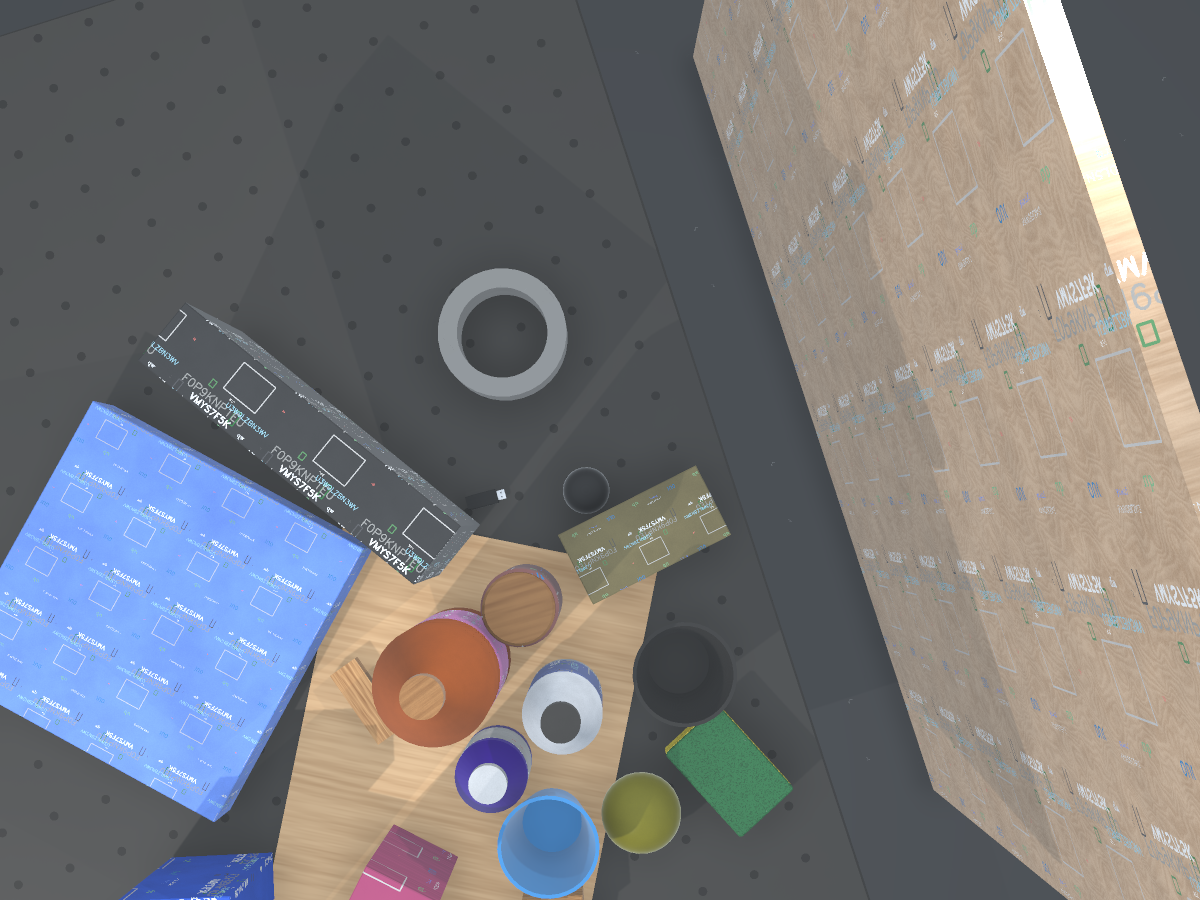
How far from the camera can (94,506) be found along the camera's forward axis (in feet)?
4.55

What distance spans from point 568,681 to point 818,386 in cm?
96.4

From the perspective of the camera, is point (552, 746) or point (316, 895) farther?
point (316, 895)

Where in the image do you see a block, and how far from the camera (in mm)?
(361,697), 1424 mm

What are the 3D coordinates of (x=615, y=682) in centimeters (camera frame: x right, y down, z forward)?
(1.3, 19.9, 144.2)

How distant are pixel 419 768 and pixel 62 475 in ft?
1.27

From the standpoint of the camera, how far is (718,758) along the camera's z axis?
4.610ft

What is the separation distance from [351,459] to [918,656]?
103.5 centimetres

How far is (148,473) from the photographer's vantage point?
4.553ft

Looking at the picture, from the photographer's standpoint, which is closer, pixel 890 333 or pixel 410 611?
pixel 410 611

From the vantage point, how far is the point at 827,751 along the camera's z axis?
2.31 m

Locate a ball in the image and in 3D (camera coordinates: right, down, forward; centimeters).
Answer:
(586, 490), at (-1.1, 3.4, 141.0)

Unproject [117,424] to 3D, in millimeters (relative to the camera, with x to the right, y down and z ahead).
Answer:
(-399, -21, 1389)

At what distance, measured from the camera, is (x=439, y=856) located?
4.606 ft

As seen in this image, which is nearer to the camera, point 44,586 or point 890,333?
point 44,586

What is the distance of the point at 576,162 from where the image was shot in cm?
146.1

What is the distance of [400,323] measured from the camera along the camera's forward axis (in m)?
1.46

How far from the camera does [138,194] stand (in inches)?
57.48

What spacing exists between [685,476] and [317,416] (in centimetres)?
31.1
